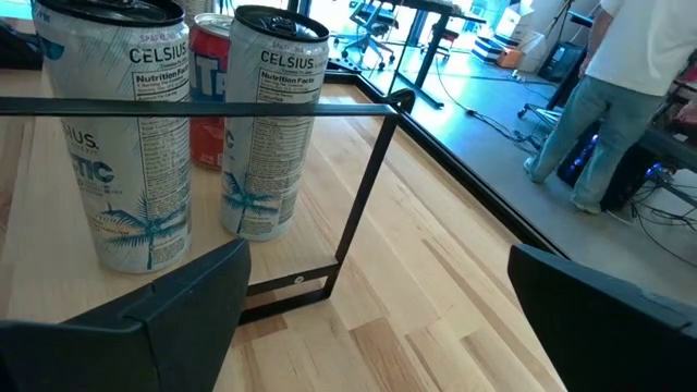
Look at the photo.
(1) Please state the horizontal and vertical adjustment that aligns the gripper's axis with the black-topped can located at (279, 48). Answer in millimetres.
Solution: 50 left, then 63 up
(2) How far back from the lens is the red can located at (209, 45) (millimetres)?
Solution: 261
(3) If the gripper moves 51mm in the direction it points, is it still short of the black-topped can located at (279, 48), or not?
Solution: Yes.
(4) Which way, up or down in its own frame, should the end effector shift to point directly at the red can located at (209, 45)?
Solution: up
